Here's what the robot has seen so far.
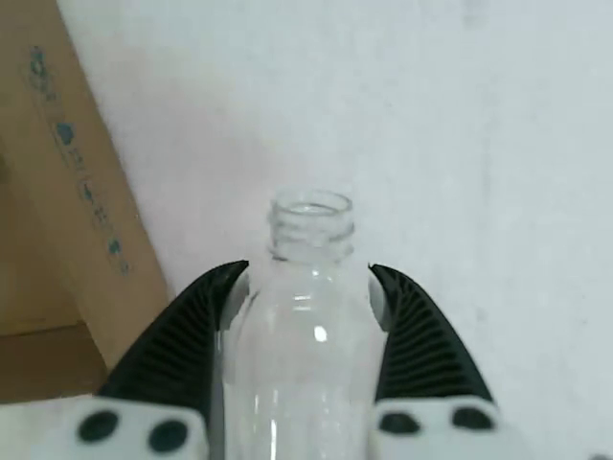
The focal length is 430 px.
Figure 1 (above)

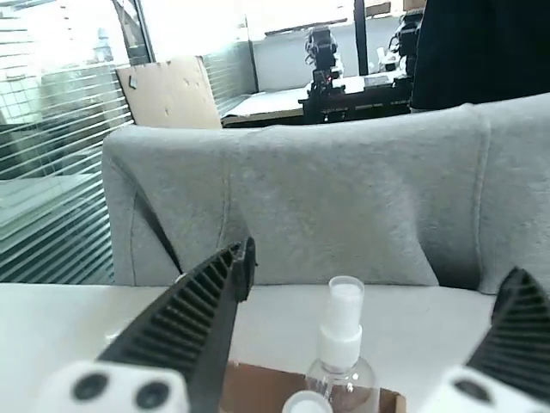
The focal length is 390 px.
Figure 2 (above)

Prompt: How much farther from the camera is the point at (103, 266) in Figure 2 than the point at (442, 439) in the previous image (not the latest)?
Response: 100.5cm

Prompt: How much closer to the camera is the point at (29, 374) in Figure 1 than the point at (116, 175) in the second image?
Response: 23.1cm

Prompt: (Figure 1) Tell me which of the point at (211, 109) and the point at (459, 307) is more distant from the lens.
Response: The point at (459, 307)

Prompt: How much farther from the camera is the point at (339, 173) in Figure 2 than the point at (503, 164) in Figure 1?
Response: 18.2cm

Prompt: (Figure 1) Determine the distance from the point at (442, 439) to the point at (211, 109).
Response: Around 14.2cm

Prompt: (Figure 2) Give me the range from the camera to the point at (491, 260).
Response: Around 37.6cm

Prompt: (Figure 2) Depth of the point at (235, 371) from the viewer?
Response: Around 26.5cm

